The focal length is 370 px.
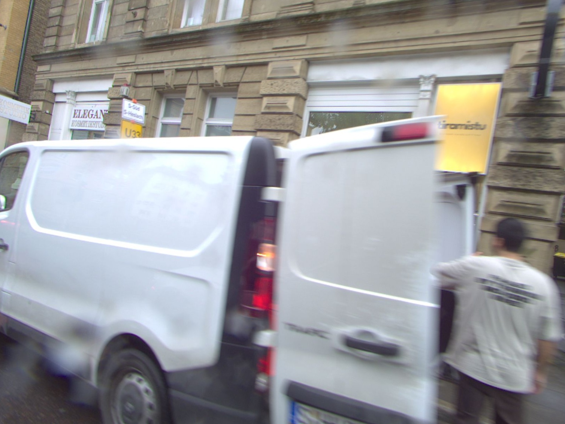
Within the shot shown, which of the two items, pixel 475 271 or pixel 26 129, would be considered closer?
pixel 475 271

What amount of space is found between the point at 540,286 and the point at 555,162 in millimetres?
3743

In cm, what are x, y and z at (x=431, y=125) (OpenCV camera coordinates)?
(60, -33, 148)

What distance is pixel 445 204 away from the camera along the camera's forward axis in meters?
1.48

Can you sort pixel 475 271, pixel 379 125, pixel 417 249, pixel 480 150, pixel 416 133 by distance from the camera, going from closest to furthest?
pixel 417 249, pixel 416 133, pixel 379 125, pixel 475 271, pixel 480 150

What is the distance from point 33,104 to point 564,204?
14.7m

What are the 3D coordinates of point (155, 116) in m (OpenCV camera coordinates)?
(-3.29, -2.36, 9.84)

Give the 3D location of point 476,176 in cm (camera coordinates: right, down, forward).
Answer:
(130, -23, 244)

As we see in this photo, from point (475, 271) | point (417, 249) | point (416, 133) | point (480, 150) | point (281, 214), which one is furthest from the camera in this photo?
point (480, 150)

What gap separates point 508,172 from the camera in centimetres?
514

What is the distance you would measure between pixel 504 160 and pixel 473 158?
0.50 meters

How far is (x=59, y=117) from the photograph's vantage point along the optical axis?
1250cm

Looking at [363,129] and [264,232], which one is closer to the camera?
[363,129]

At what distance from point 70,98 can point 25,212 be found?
412 inches

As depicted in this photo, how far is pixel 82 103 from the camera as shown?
1184cm

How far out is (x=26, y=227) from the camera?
9.88 feet

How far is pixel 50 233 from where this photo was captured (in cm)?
279

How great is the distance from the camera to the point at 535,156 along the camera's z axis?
196 inches

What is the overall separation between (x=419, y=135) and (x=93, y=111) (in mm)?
11816

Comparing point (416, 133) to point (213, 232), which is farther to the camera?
point (213, 232)

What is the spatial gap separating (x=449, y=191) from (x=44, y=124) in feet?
46.6

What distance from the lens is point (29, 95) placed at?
610 inches

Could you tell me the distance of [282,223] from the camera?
1.73 metres
